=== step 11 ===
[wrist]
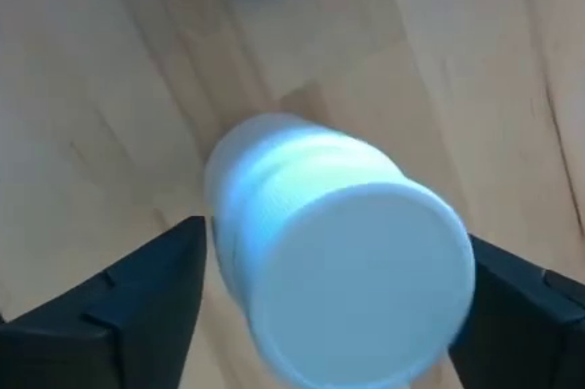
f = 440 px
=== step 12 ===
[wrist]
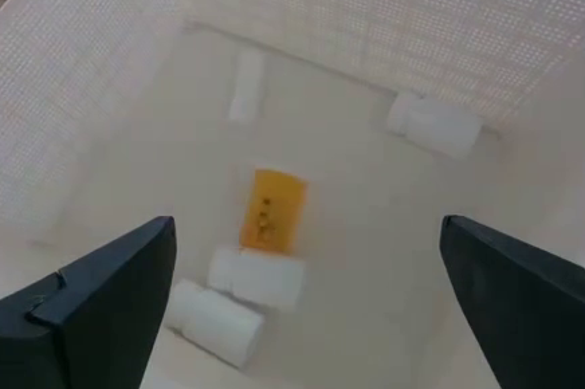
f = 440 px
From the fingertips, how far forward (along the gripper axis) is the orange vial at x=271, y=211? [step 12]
around 9.0 inches
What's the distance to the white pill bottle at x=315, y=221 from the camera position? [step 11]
around 2.6 inches
